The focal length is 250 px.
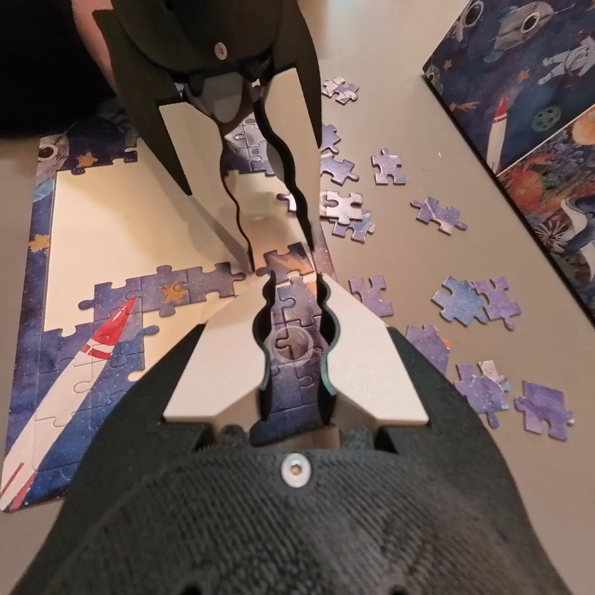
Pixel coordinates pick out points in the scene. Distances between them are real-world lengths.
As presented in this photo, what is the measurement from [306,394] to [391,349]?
0.095 metres

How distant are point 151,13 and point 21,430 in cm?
22.4

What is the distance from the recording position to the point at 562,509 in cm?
15.0

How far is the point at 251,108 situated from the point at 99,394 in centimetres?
20.5

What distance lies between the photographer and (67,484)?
13.9 cm

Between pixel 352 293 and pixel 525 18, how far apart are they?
0.258 m

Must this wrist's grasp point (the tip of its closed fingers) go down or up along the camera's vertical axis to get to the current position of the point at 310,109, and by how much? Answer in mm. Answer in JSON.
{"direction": "up", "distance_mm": 93}

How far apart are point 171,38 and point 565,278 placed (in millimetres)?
303

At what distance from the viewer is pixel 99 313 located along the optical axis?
170 mm

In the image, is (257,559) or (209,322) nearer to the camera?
(257,559)

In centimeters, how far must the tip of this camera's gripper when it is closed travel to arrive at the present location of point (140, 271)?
11.8

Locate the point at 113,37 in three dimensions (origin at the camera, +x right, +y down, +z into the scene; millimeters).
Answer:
(-77, -109, 105)

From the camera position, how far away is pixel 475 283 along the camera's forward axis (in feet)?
0.641

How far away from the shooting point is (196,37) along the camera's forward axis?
0.111 m

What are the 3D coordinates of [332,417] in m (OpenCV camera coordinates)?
(0.011, 0.037, 0.076)

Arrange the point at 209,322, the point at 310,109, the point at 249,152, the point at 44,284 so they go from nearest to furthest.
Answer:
the point at 209,322, the point at 310,109, the point at 44,284, the point at 249,152

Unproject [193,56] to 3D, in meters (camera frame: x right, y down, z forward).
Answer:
(-0.047, -0.109, 0.113)

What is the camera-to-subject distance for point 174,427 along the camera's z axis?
0.061 meters

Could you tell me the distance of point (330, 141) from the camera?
9.20 inches

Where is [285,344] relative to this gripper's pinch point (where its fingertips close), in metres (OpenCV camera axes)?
(-0.008, 0.047, 0.020)

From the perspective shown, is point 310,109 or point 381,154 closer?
point 310,109

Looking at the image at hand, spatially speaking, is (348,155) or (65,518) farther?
(348,155)

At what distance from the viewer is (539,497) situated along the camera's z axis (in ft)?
0.497

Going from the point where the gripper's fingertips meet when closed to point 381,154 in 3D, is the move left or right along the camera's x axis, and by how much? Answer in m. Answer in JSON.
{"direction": "right", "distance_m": 0.079}

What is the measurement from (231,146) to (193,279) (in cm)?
13.0

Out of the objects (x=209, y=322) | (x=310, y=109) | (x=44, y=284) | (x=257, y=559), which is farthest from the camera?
(x=44, y=284)

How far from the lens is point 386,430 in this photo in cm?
6.2
